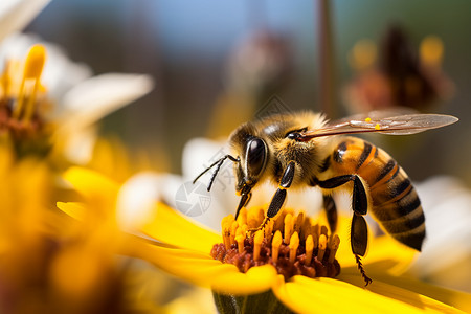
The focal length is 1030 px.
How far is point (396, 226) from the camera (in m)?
0.062
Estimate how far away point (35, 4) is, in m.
0.057
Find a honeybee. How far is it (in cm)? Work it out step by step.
Location: (334, 169)
Edges: (229, 141), (416, 192)
Apparent span = sqrt((416 - 229)^2 + (192 - 141)^2) = 194 px
Real span: about 1.1 cm
Distance = focal length * real span / apparent span = 1030 * 1.1 / 194 = 5.8 cm
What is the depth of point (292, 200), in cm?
8.0
